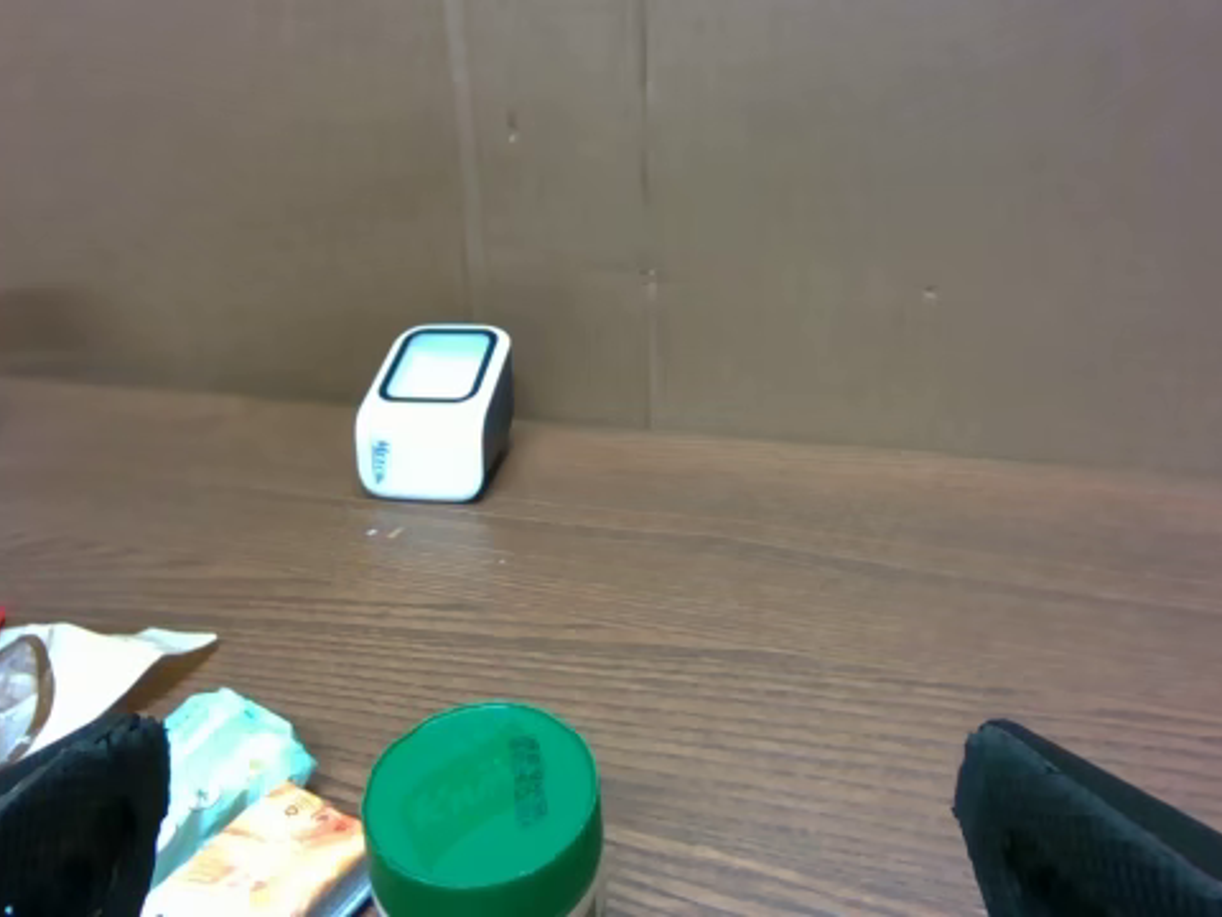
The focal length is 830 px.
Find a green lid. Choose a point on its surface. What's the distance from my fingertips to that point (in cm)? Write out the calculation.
Where the fingertips would meet: pixel (566, 758), depth ≈ 9.5 cm
Green lid: pixel (482, 816), depth ≈ 22.0 cm
Ahead = object depth - fingertip depth = 22.0 - 9.5 = 12.5 cm
Right of the fingertips ≈ -2.3 cm
Down from the fingertips ≈ 6.2 cm
Total distance = sqrt(ahead^2 + right^2 + down^2) = sqrt(12.5^2 + (-2.3)^2 + 6.2^2) = 14.1 cm
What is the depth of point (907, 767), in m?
0.331
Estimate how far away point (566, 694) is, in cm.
38.2
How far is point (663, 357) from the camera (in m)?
0.635
